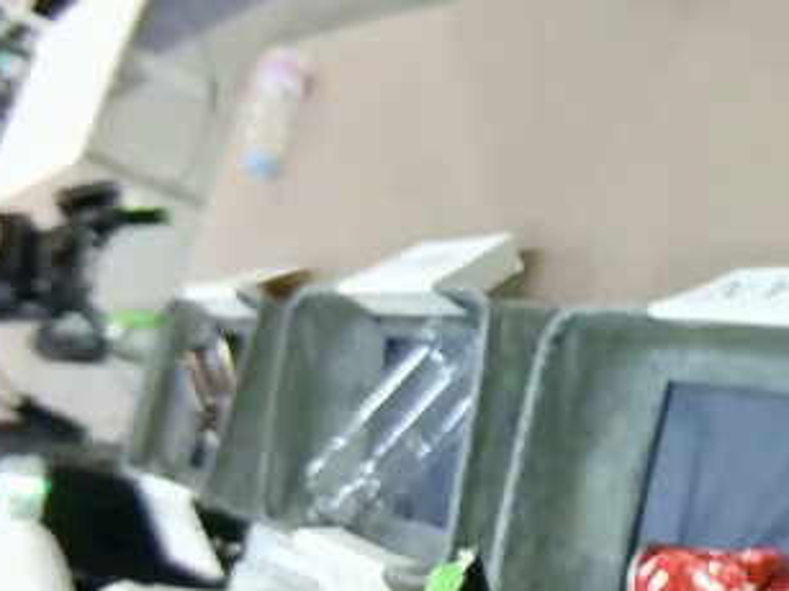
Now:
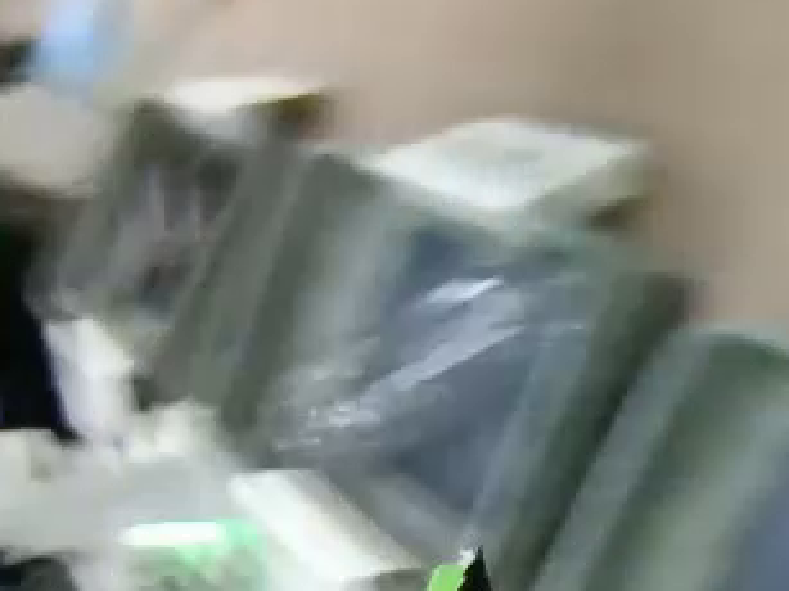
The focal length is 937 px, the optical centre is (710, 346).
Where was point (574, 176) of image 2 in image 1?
[477, 256]
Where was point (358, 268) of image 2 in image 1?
[351, 379]
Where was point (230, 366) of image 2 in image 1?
[263, 471]
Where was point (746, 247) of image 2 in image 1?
[606, 275]
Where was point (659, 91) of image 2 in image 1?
[530, 189]
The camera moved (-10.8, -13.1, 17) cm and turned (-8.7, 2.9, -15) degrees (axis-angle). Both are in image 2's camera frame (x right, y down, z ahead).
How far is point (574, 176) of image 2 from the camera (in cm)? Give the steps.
Same point in image 1: (477, 256)
Lens distortion: small
With the camera's turn undone = (477, 256) rotated by (8.7, -2.9, 15) degrees = (470, 41)
Shift in y = 41 − 176 = -135 px
Pixels from centre = 41 − 346 = -305 px
Depth = (focal length × move down − pixels from centre × move ahead) / shift = (937 × (-13.1) − (-305) × 17) / (-135) = (-12274.7 − (-5185)) / (-135) = -7089.7 / (-135) = 52.5 cm
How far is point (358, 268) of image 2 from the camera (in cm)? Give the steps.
Same point in image 1: (351, 379)
Lens distortion: too large to triangulate
Depth by eye ≈ 64.2 cm
